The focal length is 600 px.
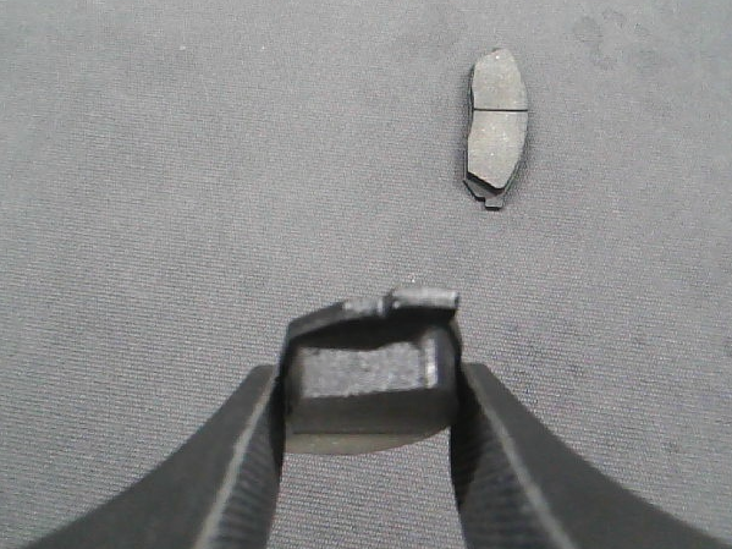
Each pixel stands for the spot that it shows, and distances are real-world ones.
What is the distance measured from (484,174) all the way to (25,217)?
274mm

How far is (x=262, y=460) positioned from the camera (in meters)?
0.097

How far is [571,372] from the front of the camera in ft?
1.038

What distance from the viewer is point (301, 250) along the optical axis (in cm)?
34.8

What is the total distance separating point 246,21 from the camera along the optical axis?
0.414 m

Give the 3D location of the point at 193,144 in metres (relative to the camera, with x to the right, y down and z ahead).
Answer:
(-0.108, -0.082, 0.377)

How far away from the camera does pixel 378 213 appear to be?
354mm

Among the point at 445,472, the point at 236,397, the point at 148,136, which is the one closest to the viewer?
the point at 236,397

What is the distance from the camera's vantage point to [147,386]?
0.323 m

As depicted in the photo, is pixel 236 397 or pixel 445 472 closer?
pixel 236 397

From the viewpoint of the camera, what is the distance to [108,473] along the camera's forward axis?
1.009 ft

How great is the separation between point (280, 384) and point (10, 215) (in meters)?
0.323

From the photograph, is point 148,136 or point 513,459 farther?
point 148,136

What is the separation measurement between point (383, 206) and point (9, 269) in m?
0.219

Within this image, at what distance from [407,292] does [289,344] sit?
0.090 ft

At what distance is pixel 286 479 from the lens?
0.993 ft

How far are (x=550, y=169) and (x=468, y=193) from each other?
0.052m

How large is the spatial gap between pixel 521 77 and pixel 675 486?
0.251 metres

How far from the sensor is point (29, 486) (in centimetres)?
30.7

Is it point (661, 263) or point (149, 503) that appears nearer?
point (149, 503)

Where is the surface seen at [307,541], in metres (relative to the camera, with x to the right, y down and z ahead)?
(-0.028, 0.127, 0.294)

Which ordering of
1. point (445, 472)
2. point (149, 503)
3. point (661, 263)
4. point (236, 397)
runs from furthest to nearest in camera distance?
point (661, 263), point (445, 472), point (236, 397), point (149, 503)

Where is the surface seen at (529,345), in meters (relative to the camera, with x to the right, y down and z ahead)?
(0.087, 0.038, 0.322)
